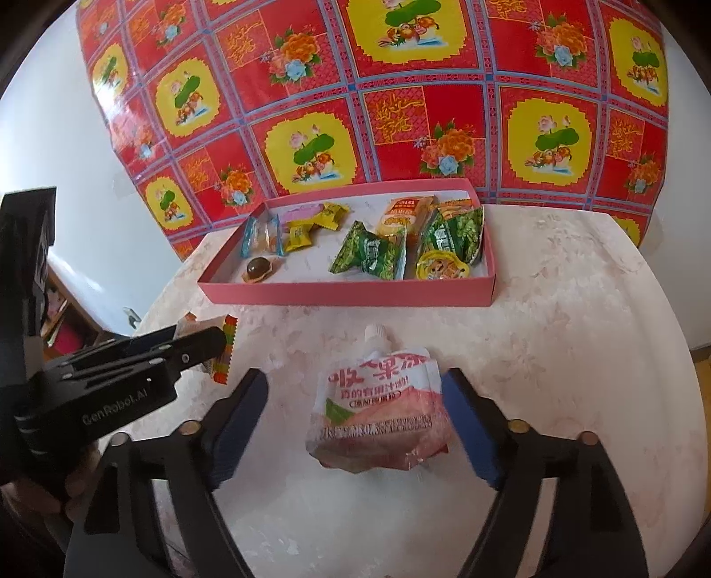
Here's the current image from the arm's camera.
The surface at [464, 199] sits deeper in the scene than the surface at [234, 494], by 0.126 m.
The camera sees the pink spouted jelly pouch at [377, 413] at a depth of 0.123 m.
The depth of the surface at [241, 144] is 0.297 m.
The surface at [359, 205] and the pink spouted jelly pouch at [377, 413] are 0.275 m apart.
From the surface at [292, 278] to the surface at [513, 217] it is 0.254 m.
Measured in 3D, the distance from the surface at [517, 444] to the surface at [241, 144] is 0.394 m.
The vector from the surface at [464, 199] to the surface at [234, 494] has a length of 0.331 m.
